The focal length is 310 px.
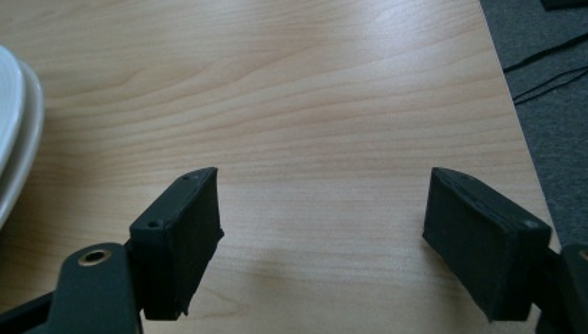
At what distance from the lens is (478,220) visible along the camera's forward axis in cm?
6.8

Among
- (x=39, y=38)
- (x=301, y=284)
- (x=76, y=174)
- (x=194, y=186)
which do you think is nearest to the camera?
(x=194, y=186)

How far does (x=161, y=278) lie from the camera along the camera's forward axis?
0.069 m

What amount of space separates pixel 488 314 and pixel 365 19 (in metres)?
0.160

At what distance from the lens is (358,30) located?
0.568ft

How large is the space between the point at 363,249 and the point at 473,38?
0.386ft

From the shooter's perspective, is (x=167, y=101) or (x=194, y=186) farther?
(x=167, y=101)

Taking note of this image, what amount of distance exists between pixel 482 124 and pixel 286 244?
3.65 inches

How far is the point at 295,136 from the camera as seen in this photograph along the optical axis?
14.6cm

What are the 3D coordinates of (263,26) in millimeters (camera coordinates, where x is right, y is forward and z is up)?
(-19, 196, 88)

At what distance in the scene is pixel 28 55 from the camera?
0.818ft

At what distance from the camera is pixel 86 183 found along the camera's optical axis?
162mm

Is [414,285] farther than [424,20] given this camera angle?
No

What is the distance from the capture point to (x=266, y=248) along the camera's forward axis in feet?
0.397

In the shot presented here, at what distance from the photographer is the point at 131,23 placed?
0.779 ft

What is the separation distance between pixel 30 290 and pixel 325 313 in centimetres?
13.0

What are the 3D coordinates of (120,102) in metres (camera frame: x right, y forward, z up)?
(-0.106, 0.190, 0.039)

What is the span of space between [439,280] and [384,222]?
0.026 meters

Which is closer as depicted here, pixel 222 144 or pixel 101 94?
pixel 222 144

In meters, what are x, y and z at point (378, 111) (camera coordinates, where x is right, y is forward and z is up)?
(0.039, 0.142, 0.025)

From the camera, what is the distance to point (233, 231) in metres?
0.128

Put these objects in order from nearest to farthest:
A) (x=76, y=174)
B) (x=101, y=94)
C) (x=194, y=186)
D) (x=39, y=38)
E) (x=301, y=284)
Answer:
(x=194, y=186)
(x=301, y=284)
(x=76, y=174)
(x=101, y=94)
(x=39, y=38)

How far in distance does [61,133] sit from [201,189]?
0.160 m
